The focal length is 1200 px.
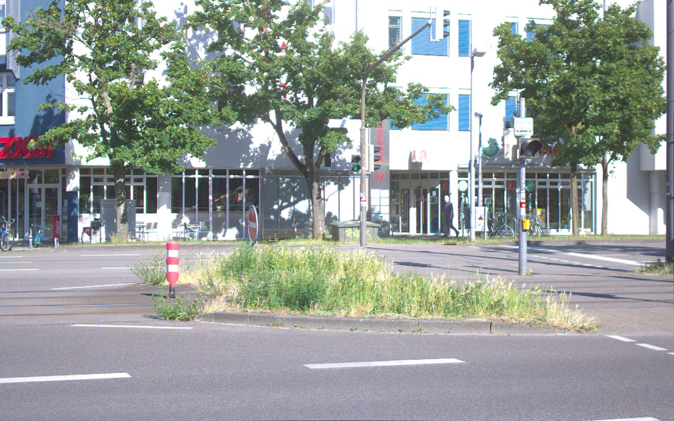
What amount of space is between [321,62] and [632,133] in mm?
11446

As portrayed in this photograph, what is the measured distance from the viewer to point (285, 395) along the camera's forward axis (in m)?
9.13

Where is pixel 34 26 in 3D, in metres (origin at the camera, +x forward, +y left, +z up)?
(37.79, 9.45, 5.61)

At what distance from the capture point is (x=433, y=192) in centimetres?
5499

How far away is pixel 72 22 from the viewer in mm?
36923

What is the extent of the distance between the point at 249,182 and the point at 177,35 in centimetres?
1247

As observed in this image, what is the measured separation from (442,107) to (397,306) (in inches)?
1162

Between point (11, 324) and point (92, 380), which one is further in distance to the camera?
point (11, 324)

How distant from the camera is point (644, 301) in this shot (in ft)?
55.1

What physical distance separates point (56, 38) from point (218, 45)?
12.4 meters

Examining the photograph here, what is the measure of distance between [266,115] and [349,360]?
3339cm

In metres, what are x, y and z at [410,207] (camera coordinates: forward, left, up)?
(55.91, -3.51, -0.08)

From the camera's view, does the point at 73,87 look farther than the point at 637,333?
Yes

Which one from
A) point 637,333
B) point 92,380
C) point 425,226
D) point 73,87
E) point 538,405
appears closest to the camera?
point 538,405

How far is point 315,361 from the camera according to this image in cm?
1081

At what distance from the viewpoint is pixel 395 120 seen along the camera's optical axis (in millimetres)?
51894

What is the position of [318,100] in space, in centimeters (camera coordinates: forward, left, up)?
(5106, 69, 448)

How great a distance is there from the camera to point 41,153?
46.0m

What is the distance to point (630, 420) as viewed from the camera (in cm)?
812

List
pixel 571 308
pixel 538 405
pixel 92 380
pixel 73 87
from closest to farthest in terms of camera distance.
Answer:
pixel 538 405
pixel 92 380
pixel 571 308
pixel 73 87

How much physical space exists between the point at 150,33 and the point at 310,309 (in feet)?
90.4

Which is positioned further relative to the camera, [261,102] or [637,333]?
[261,102]

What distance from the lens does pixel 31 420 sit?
8043mm
